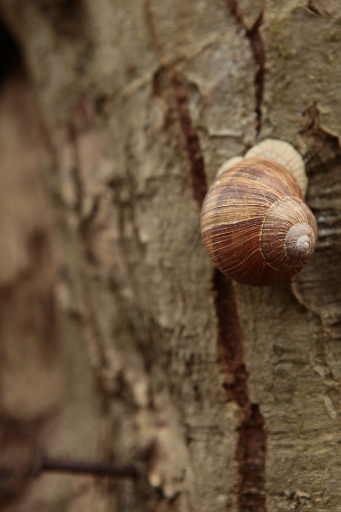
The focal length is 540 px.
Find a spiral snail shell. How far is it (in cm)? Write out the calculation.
Position in the image: (259, 216)
Edges: (252, 285), (268, 139)
Apparent span = √((268 − 252)² + (285 − 139)²) = 147 px
Physical span ≈ 4.1 cm
Distance = focal length × physical span / apparent span = 540 × 4.1 / 147 = 15.1 cm
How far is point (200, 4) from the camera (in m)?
0.177
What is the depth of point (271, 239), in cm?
15.0
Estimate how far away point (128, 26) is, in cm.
19.0
